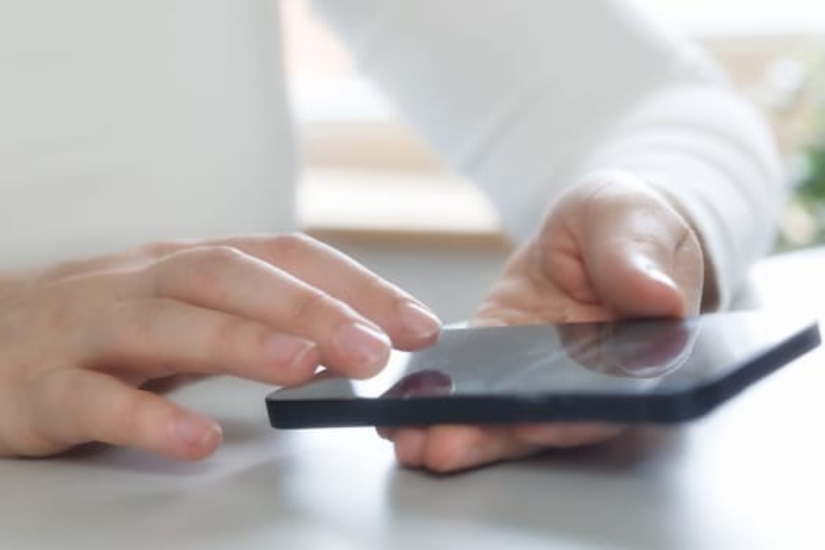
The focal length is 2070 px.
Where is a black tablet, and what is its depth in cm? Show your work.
Position in the image: (560, 373)
Edge pixels: (267, 406), (819, 340)
Span in the image = √((819 − 267)² + (406 − 340)²) = 556 px
Actual span ≈ 14.5 cm
Depth = focal length × actual span ÷ span in the image = 2070 × 14.5 ÷ 556 = 54.0 cm
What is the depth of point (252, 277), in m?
0.587
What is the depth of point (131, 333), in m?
0.591
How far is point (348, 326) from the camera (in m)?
0.563
